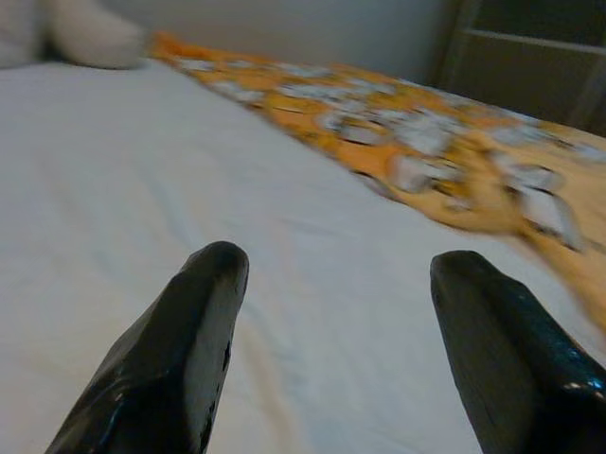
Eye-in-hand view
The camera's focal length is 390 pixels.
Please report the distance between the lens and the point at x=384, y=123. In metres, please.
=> About 0.73 metres from the camera.
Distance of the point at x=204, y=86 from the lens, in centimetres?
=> Depth: 81 centimetres.
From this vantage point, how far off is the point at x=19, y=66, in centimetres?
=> 82 centimetres, roughly.
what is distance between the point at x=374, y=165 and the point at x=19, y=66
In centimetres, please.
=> Looks like 81 centimetres.
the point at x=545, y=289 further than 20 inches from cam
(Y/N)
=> N
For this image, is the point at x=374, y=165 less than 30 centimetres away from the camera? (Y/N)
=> N
